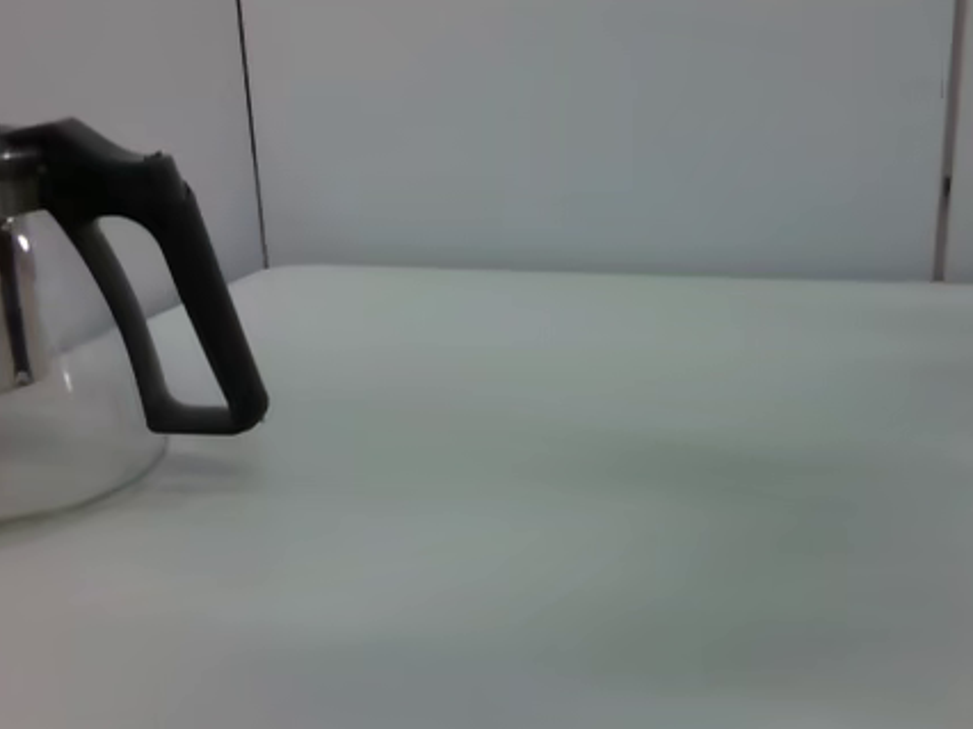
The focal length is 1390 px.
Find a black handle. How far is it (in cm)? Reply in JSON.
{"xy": [97, 179], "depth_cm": 42.7}
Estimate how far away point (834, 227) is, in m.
0.74
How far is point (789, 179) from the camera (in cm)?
73.7
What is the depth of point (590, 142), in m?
0.76
